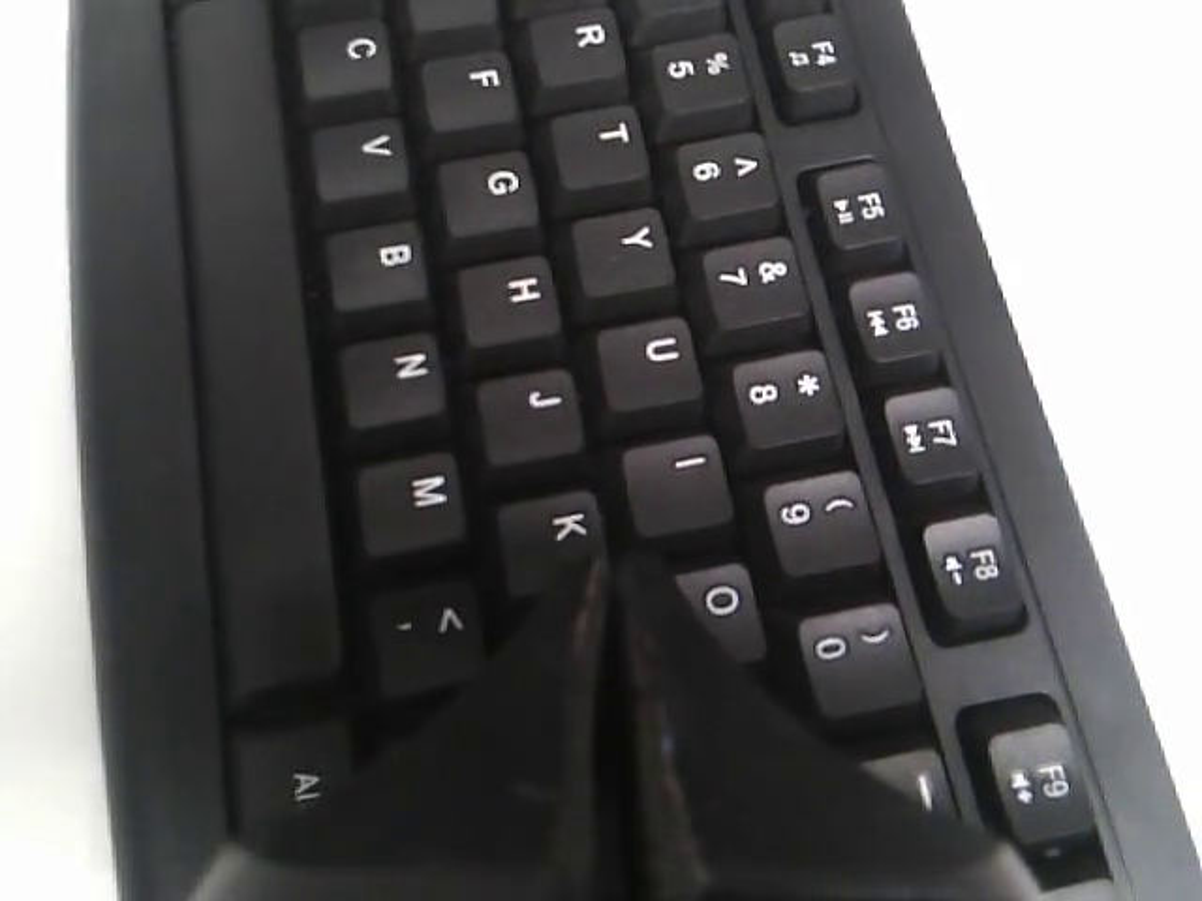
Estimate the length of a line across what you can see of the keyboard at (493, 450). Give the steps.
Actual size ≈ 14.5 cm
Endpoints: (85, 450), (1054, 450)
Size in pixels = 1054 - 85 = 969 px
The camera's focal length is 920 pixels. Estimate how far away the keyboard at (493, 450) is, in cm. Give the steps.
Distance from the camera = focal length * actual size / size in pixels = 920 * 14.5 / 969 = 13.8 cm
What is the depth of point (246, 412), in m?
0.14
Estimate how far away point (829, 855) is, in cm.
5.4
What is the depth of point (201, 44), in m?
0.16
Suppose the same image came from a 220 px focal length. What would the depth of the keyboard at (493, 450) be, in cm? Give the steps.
Distance from the camera = focal length * actual size / size in pixels = 220 * 14.5 / 969 = 3.3 cm
